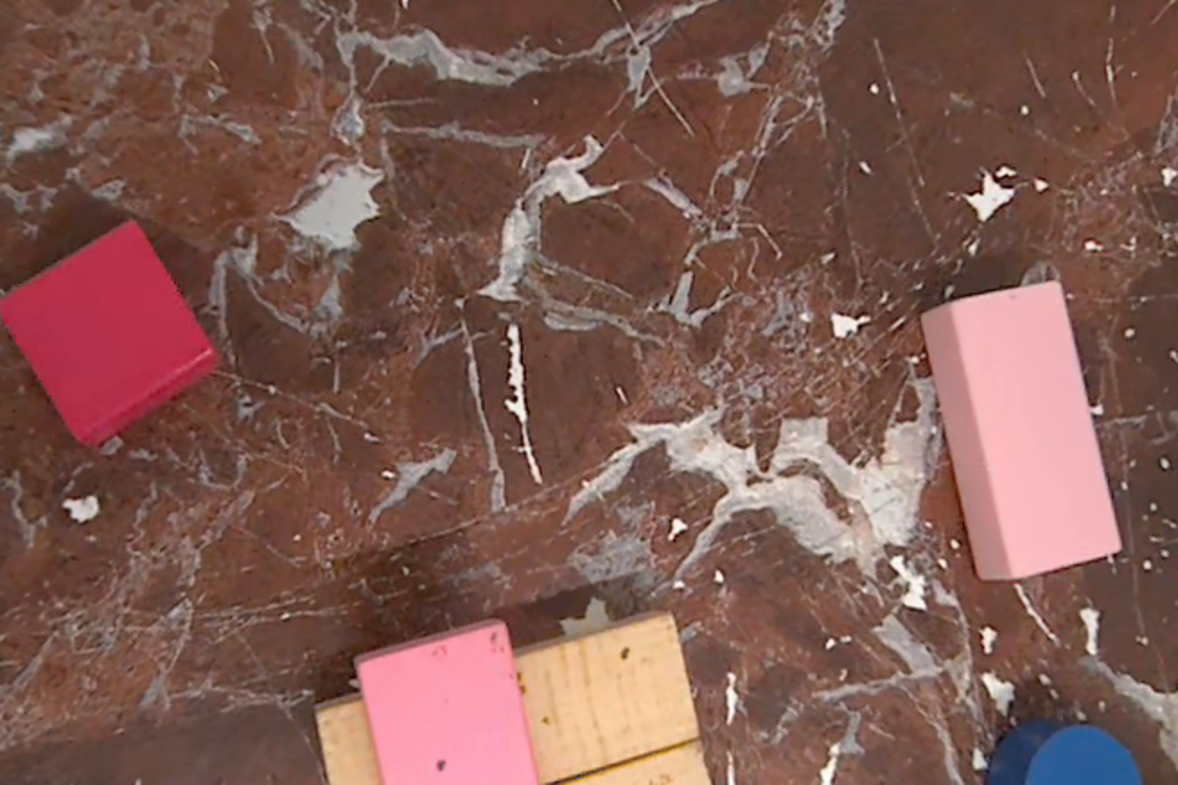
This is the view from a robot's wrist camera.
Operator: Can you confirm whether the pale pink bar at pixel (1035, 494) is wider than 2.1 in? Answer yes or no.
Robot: No.
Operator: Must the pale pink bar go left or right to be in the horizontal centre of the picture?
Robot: left
